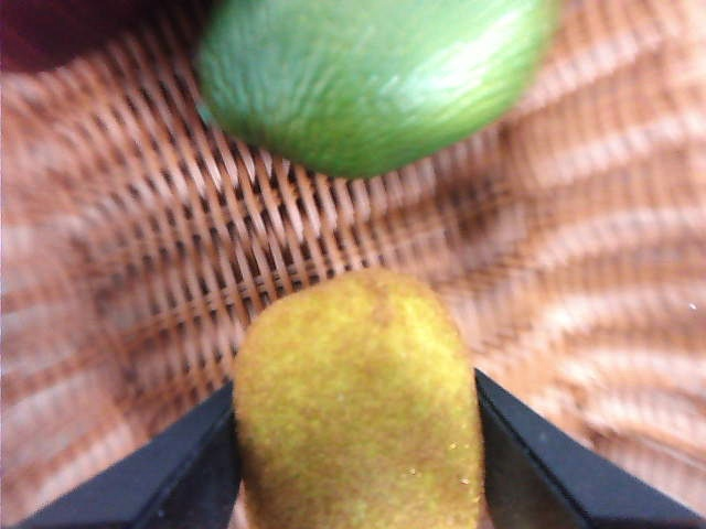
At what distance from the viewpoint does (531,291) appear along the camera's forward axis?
0.527 ft

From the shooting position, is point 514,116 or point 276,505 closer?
point 276,505

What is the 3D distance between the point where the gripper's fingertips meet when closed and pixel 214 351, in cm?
6.0

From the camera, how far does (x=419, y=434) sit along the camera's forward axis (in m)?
0.088

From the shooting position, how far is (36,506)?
0.408ft

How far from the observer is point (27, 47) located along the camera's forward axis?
114mm

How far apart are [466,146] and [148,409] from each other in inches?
5.06

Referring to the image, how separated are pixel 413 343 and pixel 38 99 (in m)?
0.132

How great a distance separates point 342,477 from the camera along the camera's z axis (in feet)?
0.283

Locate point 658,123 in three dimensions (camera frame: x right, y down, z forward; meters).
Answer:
(0.066, -0.031, 0.112)

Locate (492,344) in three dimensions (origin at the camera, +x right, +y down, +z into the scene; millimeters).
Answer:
(43, 26, 165)

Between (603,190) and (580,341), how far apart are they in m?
0.050

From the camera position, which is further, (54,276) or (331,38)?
(54,276)

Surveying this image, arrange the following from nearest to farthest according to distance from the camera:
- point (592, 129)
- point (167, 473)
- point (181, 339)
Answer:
point (167, 473)
point (592, 129)
point (181, 339)

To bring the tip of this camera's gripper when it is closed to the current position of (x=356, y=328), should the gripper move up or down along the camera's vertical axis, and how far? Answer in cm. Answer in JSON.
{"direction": "up", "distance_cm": 1.8}

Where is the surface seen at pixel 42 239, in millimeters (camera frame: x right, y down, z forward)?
(-91, -7, 143)

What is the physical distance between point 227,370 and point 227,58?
9.4 cm

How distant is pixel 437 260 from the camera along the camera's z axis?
16.0 centimetres

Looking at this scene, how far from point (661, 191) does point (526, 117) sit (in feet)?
0.136

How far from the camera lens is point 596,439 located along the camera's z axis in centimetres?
16.1

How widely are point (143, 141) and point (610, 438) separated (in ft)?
0.555

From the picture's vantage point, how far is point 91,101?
14.8 centimetres

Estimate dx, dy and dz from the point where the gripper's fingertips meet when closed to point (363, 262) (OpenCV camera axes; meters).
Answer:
(0.000, -0.030, 0.036)

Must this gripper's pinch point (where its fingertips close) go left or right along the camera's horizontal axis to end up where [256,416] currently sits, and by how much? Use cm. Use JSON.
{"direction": "left", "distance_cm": 2.0}

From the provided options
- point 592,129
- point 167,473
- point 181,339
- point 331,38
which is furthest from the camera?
point 181,339

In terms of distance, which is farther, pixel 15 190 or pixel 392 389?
pixel 15 190

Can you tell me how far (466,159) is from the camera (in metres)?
0.155
